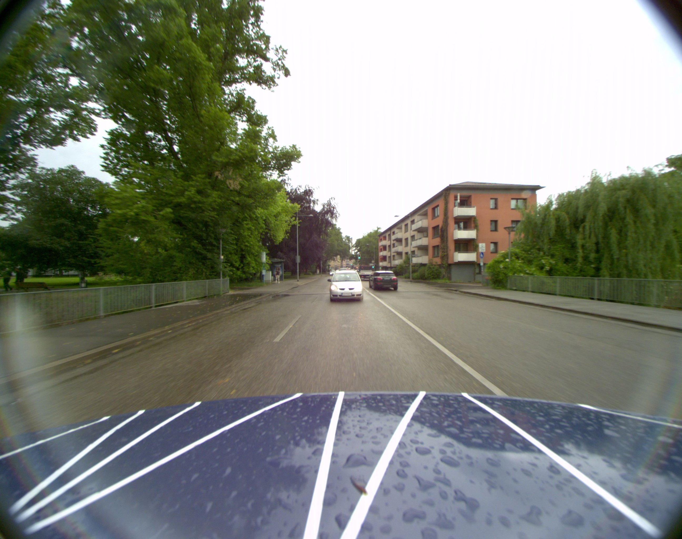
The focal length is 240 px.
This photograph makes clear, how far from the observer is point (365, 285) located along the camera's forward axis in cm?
2466

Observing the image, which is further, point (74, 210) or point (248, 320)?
point (74, 210)

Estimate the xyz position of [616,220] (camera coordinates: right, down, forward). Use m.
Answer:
(16.69, -3.14, 14.59)

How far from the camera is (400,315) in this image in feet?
27.7

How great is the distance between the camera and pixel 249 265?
23.9 m

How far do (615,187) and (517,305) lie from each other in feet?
40.0

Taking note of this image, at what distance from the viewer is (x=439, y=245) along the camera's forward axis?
108 feet

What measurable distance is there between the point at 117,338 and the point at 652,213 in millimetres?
24260

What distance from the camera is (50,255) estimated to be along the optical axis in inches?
934

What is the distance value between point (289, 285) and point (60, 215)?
26.6 m

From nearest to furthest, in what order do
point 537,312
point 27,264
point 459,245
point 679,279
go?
point 537,312, point 679,279, point 27,264, point 459,245

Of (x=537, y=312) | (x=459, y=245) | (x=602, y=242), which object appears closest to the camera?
(x=537, y=312)

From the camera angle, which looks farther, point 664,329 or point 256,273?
point 256,273

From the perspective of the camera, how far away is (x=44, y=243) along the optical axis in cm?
2094

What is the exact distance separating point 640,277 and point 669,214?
3595 millimetres

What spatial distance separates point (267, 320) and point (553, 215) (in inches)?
766

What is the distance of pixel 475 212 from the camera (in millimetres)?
28811

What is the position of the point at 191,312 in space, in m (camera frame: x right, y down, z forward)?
(-6.10, 1.62, 9.68)

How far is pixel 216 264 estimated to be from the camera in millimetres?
16268

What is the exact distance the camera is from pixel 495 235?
2977 cm

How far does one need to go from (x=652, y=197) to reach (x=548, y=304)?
10.8 meters

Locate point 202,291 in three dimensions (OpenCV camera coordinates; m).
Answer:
(-7.72, 1.07, 13.25)

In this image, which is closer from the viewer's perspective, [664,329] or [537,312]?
[664,329]
